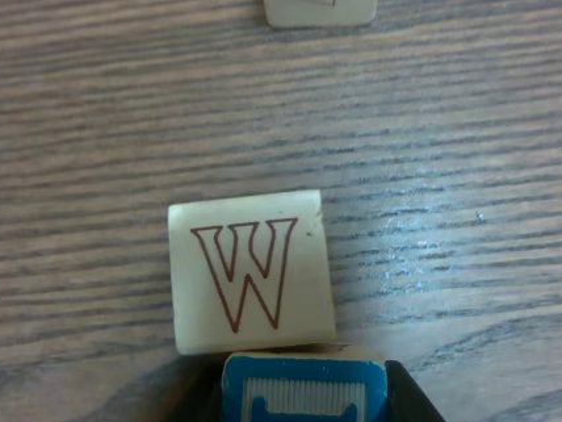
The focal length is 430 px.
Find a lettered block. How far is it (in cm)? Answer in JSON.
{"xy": [302, 400], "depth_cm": 7.6}
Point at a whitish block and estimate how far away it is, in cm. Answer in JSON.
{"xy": [250, 275], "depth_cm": 8.1}
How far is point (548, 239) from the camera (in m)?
0.108
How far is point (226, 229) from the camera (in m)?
0.082
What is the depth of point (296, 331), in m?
0.080
